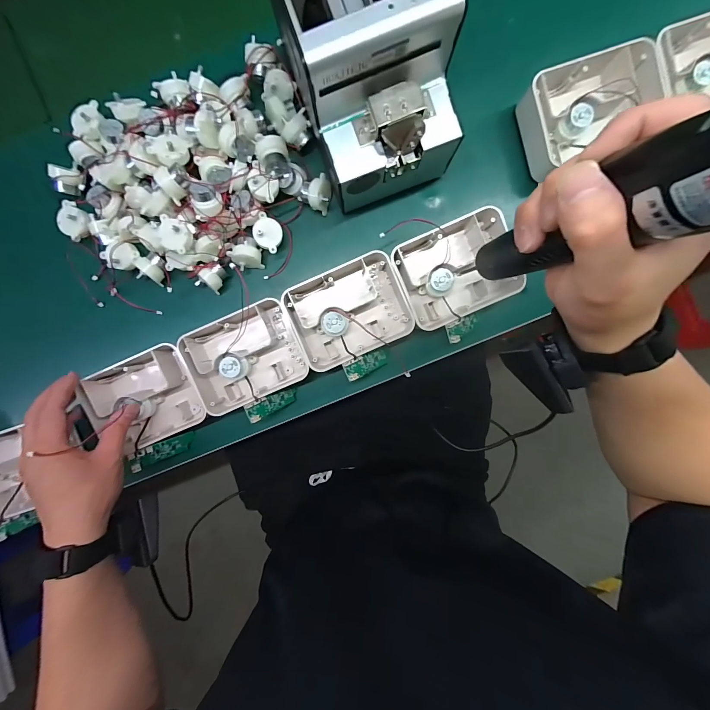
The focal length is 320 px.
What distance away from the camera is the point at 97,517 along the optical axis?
0.302 metres

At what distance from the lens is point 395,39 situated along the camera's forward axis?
0.770 feet

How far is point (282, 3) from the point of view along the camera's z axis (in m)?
0.232

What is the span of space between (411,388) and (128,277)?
1.337 feet

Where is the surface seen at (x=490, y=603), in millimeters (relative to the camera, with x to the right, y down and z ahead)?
(106, 196, 248)

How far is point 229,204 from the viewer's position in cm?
34.5

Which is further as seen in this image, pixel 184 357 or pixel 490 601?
pixel 184 357

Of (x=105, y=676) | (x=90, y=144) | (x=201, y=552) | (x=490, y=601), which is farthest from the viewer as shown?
(x=201, y=552)

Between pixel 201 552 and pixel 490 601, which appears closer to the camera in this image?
pixel 490 601

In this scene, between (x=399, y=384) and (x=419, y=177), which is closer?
(x=419, y=177)

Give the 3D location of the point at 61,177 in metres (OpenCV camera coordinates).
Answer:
(-0.325, -0.197, 0.350)

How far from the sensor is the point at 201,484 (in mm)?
1012

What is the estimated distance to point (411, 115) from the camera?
0.890ft

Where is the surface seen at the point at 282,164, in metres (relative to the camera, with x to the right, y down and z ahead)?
(-0.075, -0.197, 0.327)

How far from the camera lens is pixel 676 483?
9.79 inches

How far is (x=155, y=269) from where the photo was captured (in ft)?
1.190

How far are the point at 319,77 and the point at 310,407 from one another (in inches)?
12.65

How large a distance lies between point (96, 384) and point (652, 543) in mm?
552

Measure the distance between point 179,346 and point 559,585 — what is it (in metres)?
0.408

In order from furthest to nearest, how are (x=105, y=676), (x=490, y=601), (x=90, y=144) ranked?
(x=90, y=144) > (x=105, y=676) > (x=490, y=601)

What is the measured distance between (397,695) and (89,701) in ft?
0.910

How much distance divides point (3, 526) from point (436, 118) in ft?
2.107

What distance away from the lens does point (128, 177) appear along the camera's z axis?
0.341 metres
